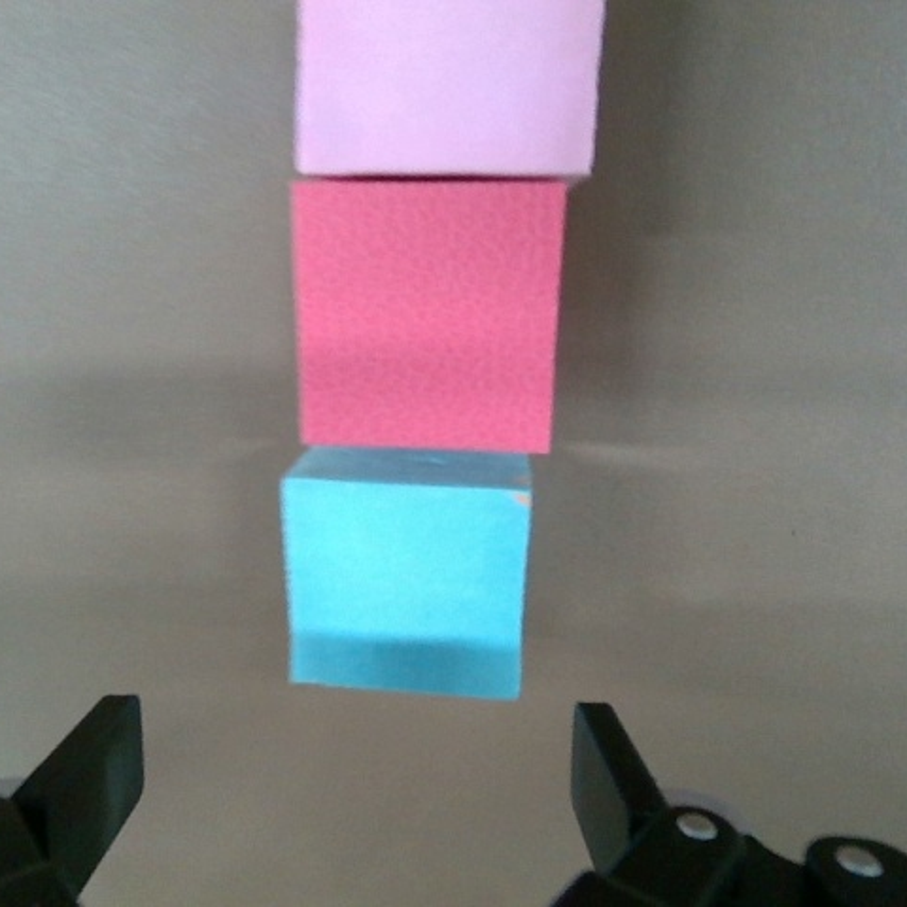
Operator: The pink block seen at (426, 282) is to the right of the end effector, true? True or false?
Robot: true
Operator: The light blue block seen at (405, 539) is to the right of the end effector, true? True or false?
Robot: true
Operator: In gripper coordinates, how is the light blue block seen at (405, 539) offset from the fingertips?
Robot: 1.0 cm right; 4.3 cm up; 1.4 cm forward
